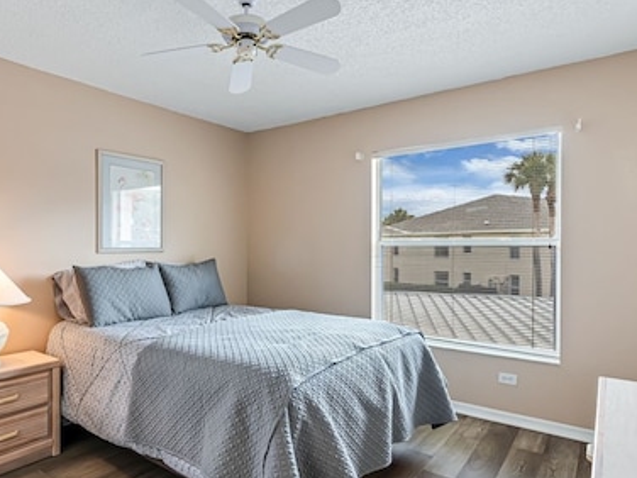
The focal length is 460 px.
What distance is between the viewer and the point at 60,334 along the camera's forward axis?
2.88 metres

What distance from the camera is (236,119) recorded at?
4414 millimetres

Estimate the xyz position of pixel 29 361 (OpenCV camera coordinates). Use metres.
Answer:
(-1.80, 0.76, 2.58)

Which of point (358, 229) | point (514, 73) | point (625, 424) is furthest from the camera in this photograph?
point (358, 229)

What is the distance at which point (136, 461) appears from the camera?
2635 millimetres

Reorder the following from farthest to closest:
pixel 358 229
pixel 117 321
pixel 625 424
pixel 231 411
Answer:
pixel 358 229 → pixel 117 321 → pixel 231 411 → pixel 625 424

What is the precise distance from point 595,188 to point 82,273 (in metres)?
3.49

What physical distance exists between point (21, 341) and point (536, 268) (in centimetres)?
367

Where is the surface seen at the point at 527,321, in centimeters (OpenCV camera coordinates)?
(148, 61, 364)

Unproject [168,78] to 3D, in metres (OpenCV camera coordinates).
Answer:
(-1.12, -1.18, 3.26)

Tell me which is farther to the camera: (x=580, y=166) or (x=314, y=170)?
(x=314, y=170)

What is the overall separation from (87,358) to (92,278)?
588 millimetres

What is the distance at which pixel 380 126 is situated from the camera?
4.13 m

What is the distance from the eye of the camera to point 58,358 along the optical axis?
2769 mm

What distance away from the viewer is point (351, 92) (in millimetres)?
3760

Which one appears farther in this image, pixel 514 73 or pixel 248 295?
pixel 248 295

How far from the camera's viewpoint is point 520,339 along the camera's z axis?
3.66m

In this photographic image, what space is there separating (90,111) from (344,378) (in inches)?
108

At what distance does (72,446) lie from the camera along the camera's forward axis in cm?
275

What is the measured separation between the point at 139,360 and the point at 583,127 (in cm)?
319

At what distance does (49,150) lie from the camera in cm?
305

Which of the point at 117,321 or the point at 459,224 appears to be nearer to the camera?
the point at 117,321

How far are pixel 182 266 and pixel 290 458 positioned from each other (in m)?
2.33
